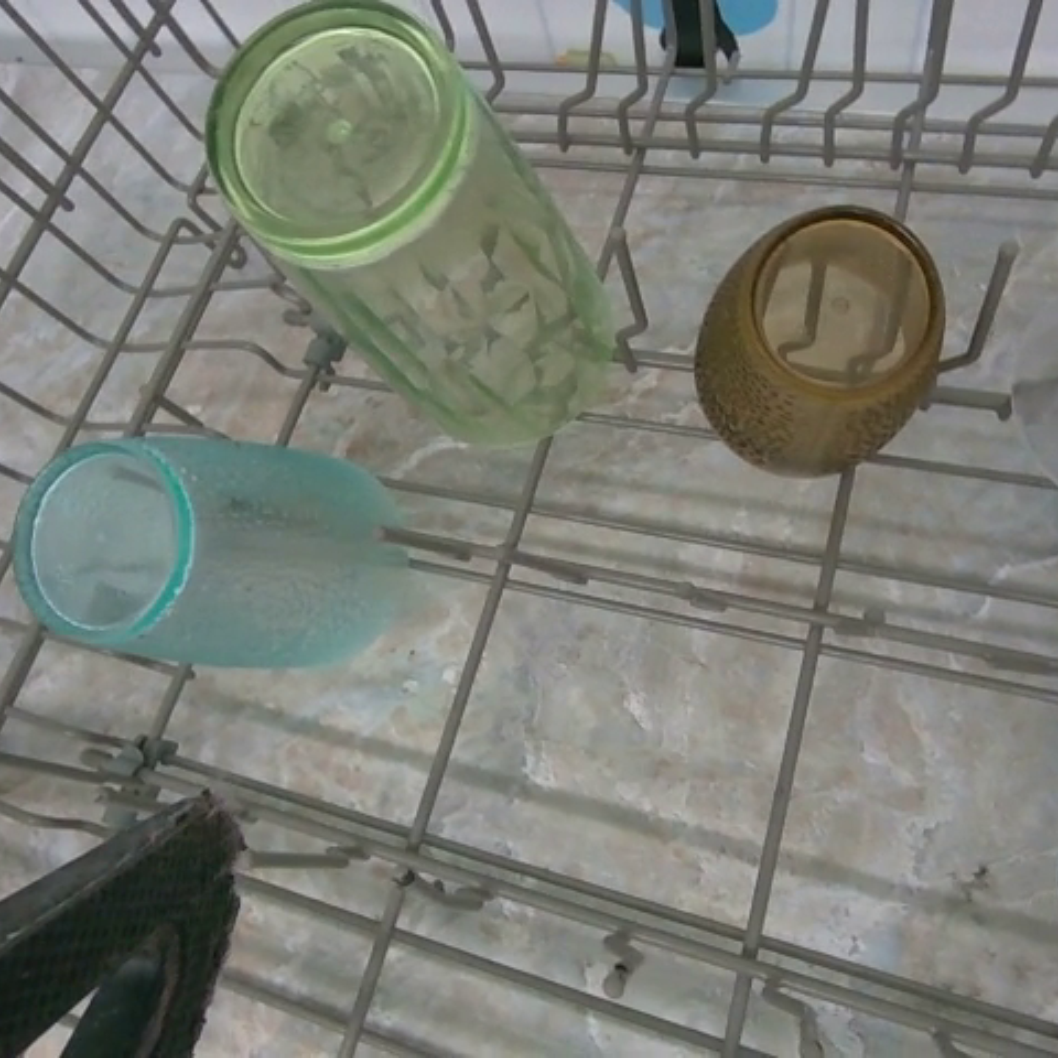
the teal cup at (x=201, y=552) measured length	12 centimetres
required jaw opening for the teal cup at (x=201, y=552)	6 centimetres
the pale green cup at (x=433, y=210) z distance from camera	19 centimetres
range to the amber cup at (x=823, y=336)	21 centimetres
